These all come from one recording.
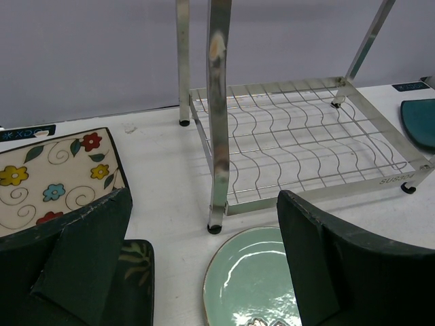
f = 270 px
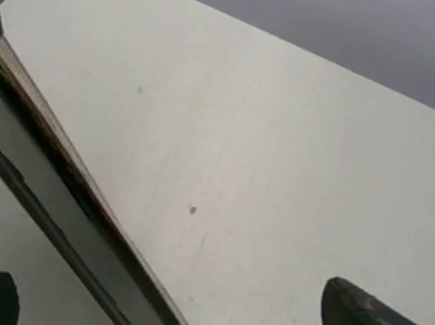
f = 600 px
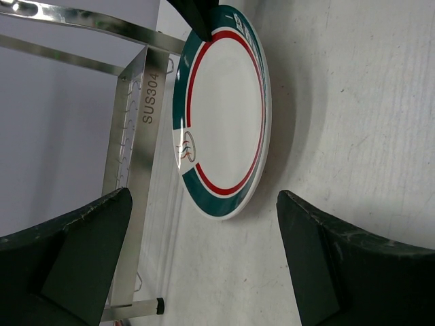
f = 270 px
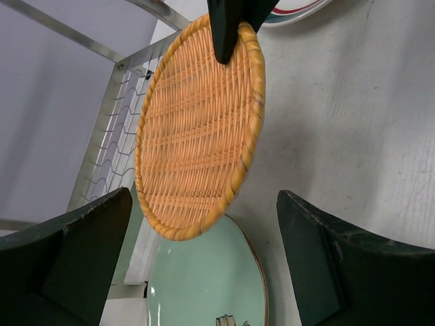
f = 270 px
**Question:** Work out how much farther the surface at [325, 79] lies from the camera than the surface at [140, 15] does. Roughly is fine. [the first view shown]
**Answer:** roughly 13 cm

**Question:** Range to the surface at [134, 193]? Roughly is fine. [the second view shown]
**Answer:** roughly 41 cm

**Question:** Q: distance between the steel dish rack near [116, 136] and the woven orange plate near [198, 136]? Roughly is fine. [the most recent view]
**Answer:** roughly 38 cm

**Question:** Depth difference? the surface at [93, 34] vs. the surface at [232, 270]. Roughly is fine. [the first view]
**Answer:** roughly 10 cm

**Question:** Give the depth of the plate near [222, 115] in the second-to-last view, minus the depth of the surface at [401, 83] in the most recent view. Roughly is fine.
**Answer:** 7 cm

